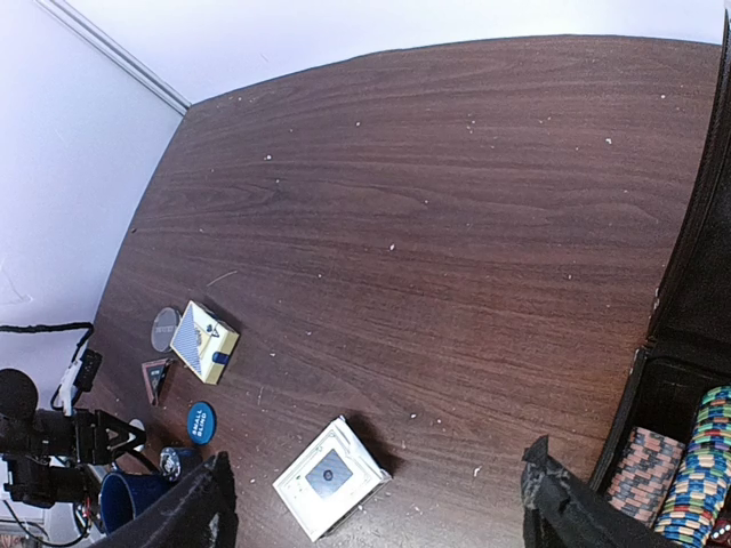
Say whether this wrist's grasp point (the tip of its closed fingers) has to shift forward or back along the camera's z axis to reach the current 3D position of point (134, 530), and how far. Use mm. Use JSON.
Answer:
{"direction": "back", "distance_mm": 39}

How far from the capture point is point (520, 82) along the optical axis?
35.5 cm

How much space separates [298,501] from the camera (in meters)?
0.28

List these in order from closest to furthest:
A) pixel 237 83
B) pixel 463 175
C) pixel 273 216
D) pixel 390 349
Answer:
pixel 390 349 → pixel 463 175 → pixel 273 216 → pixel 237 83

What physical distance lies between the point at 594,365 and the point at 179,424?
0.44 m

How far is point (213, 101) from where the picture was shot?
68.0cm

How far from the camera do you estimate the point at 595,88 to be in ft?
1.02

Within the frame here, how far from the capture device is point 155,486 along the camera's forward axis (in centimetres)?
32.5

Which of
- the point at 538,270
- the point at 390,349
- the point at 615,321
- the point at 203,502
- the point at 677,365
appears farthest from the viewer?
the point at 390,349

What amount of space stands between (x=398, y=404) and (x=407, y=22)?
44.0 centimetres

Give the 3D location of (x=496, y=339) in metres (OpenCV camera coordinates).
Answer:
(0.095, 0.052, 0.281)

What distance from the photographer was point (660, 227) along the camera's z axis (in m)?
0.24

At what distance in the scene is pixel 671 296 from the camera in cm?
16.9

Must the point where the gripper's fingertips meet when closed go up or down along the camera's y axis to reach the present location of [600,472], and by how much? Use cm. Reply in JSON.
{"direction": "down", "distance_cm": 6.8}

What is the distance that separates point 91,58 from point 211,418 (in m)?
0.73

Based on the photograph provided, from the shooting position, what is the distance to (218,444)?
36.6 cm

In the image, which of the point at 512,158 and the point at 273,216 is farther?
the point at 273,216

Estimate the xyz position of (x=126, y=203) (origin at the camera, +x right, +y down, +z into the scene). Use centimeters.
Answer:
(-50.7, -14.0, 68.5)

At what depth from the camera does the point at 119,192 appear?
2.192 ft

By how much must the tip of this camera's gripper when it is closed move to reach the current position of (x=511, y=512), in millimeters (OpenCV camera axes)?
(98, 117, 135)

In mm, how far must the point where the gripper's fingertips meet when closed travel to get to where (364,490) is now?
205

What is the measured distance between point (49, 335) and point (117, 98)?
0.49 m

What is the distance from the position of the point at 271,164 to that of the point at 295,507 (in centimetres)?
40.5

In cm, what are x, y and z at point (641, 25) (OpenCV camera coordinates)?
(29.5, -26.9, 29.2)

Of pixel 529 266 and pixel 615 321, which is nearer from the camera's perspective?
pixel 615 321

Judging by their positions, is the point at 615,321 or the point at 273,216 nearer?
the point at 615,321

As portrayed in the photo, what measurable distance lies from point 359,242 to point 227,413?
0.23 metres
